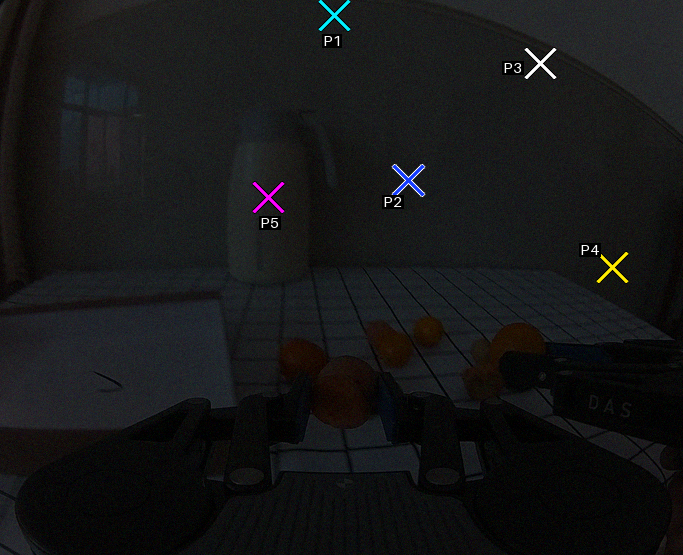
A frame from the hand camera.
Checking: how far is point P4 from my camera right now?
759 mm, roughly.
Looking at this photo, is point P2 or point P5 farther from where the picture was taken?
The farther one is point P2.
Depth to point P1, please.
Roughly 501 mm.
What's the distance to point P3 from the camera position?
It's about 569 mm away.
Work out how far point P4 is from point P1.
Just about 980 mm.
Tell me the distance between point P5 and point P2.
~282 mm
